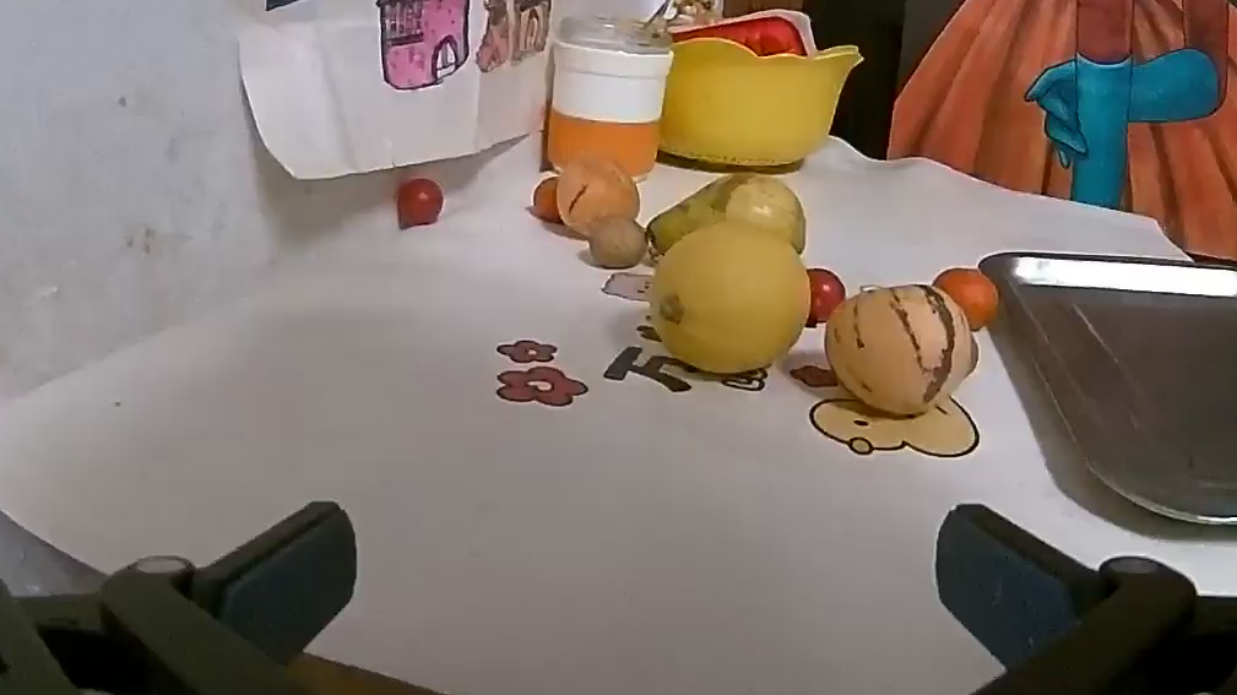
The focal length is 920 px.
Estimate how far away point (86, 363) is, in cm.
26.9
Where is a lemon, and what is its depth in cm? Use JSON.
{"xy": [727, 297], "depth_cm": 31.2}
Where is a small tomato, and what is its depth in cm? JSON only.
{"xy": [418, 202], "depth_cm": 46.1}
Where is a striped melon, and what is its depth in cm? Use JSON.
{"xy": [902, 352], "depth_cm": 29.3}
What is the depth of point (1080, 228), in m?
0.648
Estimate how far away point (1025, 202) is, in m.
0.718
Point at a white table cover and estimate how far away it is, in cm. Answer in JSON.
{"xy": [418, 521], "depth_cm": 22.3}
